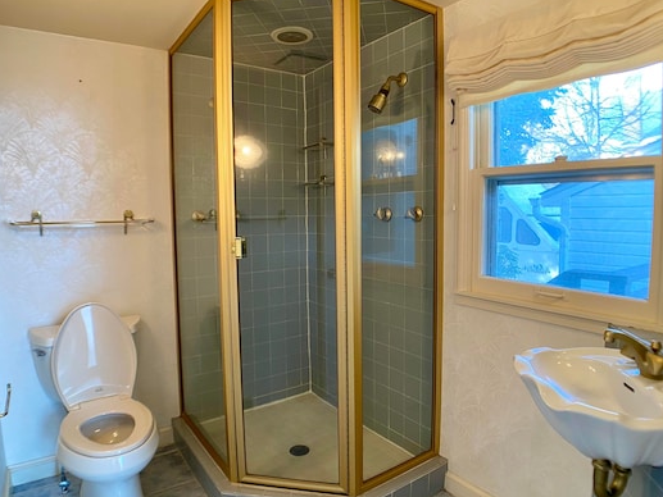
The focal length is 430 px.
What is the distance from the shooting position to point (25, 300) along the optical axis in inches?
87.4

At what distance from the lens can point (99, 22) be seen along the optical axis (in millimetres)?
2124

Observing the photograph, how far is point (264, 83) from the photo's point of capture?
2.28 metres

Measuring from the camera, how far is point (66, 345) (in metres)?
2.12

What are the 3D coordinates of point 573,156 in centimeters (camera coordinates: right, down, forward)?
(91, -34, 164)

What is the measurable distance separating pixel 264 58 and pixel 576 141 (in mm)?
1496

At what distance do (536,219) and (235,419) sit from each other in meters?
1.61

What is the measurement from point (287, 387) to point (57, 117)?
1.97 meters

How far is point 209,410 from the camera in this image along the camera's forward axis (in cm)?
233

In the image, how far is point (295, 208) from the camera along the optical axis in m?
2.52

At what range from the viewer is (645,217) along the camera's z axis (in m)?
1.48

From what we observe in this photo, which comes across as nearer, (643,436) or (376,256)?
(643,436)

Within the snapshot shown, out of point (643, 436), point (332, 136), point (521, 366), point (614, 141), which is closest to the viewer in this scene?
point (643, 436)

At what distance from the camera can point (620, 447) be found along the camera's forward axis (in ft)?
3.24

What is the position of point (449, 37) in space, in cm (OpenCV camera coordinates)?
(54, -97, 200)

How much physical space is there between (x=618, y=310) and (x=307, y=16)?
5.64ft

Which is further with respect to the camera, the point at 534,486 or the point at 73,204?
the point at 73,204

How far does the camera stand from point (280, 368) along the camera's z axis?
2577 millimetres

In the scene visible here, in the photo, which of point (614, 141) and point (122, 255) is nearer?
point (614, 141)

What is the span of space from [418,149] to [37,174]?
76.6 inches

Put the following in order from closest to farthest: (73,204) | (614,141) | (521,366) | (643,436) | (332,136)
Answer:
(643,436)
(521,366)
(614,141)
(332,136)
(73,204)

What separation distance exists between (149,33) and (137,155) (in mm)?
648

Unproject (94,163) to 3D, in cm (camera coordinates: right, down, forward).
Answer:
(-130, -47, 236)
